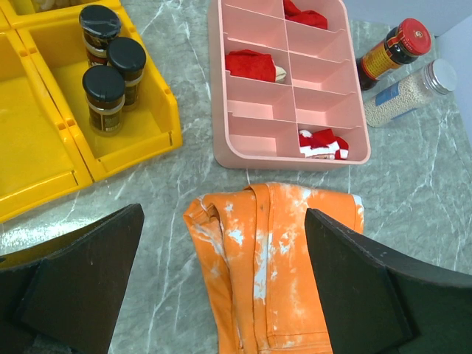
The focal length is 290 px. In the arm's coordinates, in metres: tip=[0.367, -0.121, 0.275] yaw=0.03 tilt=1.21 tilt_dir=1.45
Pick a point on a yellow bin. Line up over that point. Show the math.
Yellow bin: pixel (44, 147)
Where the gripper would land: (158, 245)
Offset right in the picture ≈ -0.150 m
Offset up in the picture ≈ 0.111 m
Picture right, in the arm's axes = (cos(yaw), sin(yaw)) = (cos(0.03), sin(0.03)) = (1.000, 0.030)
Picture up, in the arm's axes = (-sin(yaw), cos(yaw)) = (-0.030, 1.000)
Move = offset right · picture right + offset up · picture up = -0.150 · (1.000, 0.030) + 0.111 · (-0.030, 1.000) = (-0.153, 0.106) m
Target = tip + move = (0.367, -0.121) + (-0.153, 0.106) = (0.214, -0.015) m
Distance to move = √((-0.153)² + 0.106²) = 0.186 m
Lined up before the move (within 0.02 m)? 0.186 ≥ 0.02, so no
